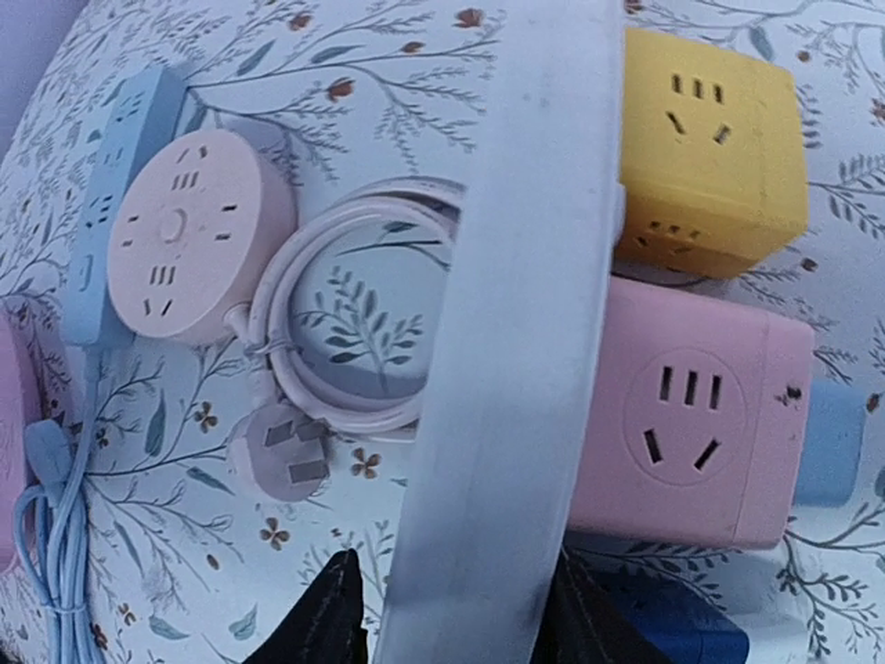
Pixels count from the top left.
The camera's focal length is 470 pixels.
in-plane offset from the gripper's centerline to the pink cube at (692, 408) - right by 2.2 inches; up by 1.1 inches
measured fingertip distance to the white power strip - 2.0 inches
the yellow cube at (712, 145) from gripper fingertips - 4.9 inches
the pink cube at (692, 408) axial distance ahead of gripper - 0.7 inches
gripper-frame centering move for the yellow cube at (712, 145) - right by 2.8 inches; up by 3.4 inches
